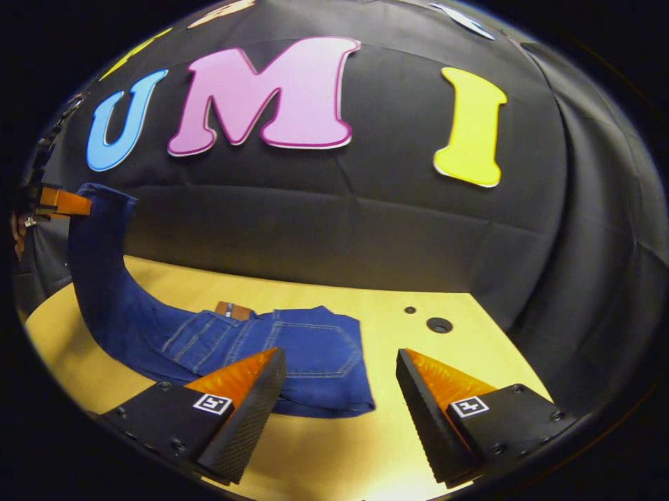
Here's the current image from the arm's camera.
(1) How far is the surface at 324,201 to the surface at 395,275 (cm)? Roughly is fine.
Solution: 24 cm
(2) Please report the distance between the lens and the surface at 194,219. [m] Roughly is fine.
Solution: 0.42 m
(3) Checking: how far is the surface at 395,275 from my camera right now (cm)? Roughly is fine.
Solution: 48 cm
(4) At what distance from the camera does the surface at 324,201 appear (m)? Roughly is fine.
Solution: 0.40 m
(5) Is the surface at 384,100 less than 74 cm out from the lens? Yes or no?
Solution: yes
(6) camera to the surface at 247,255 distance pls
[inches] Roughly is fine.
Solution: 18 in
